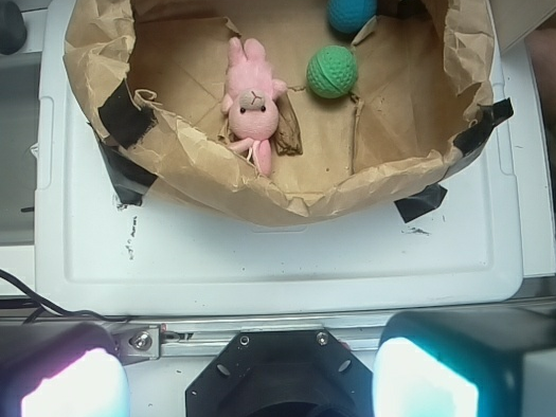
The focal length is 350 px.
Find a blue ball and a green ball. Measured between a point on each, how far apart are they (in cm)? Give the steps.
Blue ball: pixel (352, 5), depth ~ 27.1 cm
Green ball: pixel (333, 66), depth ~ 26.1 cm
Offset across the image ~ 5.9 cm
Depth offset = 27.1 - 26.1 = 1.0 cm
Total distance = sqrt(offset across the image**2 + depth offset**2) = sqrt(5.9**2 + 1.0**2) = 6.0 cm
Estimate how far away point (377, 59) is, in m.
0.292
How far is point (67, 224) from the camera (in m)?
0.296
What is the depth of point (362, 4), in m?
0.270
